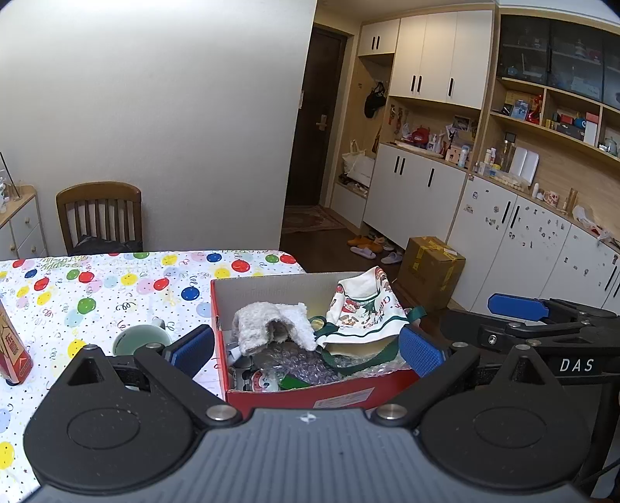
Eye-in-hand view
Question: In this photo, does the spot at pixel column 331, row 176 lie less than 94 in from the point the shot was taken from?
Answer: No.

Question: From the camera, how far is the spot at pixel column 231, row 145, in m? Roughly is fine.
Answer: 1.18 m.

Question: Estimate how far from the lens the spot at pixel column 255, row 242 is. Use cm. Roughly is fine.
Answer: 147 cm.

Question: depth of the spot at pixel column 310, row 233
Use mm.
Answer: 2661 mm.

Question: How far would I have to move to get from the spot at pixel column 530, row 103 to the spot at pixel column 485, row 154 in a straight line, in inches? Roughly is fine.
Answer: 20 in.

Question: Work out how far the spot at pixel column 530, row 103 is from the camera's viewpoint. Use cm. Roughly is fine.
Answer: 126 cm.

